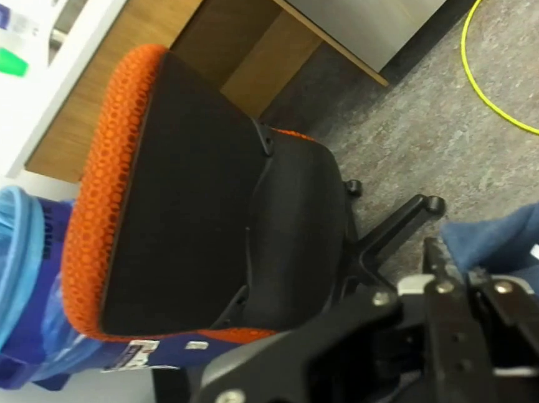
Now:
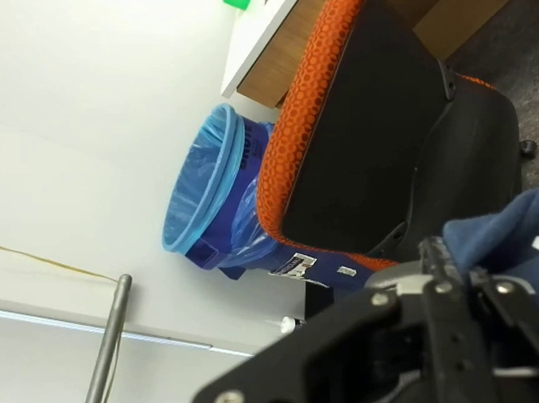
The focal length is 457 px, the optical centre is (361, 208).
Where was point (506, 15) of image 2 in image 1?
[311, 67]
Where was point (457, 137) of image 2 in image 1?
[283, 190]
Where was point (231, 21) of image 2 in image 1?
[6, 88]
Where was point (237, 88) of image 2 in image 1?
[25, 165]
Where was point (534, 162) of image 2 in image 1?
[361, 199]
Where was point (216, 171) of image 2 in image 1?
[10, 268]
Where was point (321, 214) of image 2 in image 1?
[149, 298]
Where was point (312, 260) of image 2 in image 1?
[154, 344]
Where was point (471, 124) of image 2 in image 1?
[294, 176]
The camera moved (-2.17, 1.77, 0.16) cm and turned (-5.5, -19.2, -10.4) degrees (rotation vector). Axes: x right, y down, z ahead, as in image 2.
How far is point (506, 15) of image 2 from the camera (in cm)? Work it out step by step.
Match in image 1: (311, 67)
Lens distortion: small
Without the rotation = (311, 67) rotated by (5.5, 19.2, 10.4) degrees = (499, 19)
Parallax in x = 499 - 506 = -7 px, too small to triangulate
Depth by eye ≈ 166.2 cm
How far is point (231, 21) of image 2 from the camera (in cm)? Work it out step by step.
Match in image 1: (6, 88)
Lens distortion: small
Without the rotation = (6, 88) rotated by (5.5, 19.2, 10.4) degrees = (225, 22)
Parallax in x = 225 - 231 = -6 px, too small to triangulate
Depth by eye ≈ 165.7 cm
